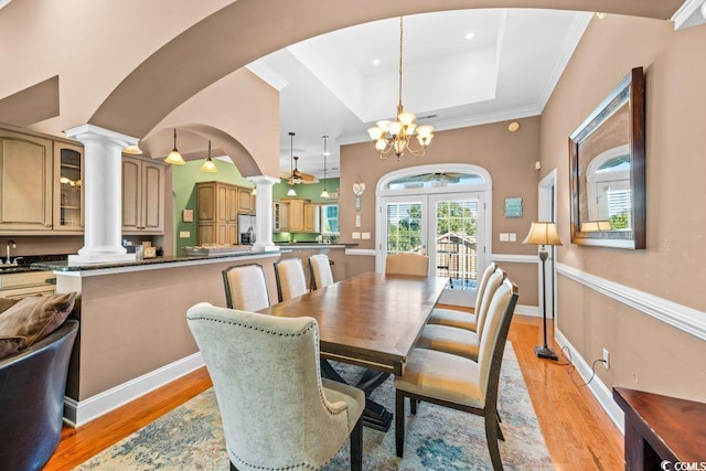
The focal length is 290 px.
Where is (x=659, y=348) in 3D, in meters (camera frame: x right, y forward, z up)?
(1.57, 1.48, -0.58)

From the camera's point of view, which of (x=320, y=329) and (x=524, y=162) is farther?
(x=524, y=162)

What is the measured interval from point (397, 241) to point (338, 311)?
11.5 feet

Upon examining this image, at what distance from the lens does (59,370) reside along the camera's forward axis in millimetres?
1604

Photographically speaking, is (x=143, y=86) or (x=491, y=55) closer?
(x=143, y=86)

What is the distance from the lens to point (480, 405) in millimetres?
1391

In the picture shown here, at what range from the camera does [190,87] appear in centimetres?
212

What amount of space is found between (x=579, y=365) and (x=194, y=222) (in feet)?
22.4

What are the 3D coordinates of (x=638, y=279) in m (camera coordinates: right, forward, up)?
(1.63, 1.65, -0.25)

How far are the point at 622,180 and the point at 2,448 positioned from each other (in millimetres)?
3581

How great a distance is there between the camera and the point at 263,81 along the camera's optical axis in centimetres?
339

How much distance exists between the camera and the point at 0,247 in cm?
338

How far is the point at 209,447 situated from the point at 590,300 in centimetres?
292

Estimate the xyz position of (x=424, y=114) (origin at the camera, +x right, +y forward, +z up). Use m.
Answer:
(1.08, 4.35, 1.83)

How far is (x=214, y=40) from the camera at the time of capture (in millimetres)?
1774

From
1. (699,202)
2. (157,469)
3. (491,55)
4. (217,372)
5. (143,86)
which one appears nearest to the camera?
(217,372)

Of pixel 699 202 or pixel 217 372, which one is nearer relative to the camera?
pixel 217 372

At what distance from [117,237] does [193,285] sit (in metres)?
0.71

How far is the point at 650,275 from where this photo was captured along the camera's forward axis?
60.6 inches

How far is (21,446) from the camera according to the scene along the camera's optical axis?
54.4 inches

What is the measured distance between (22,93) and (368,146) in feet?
14.0

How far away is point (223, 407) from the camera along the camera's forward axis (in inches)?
42.9

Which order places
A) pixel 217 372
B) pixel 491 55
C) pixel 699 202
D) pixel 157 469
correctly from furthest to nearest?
pixel 491 55 → pixel 157 469 → pixel 699 202 → pixel 217 372
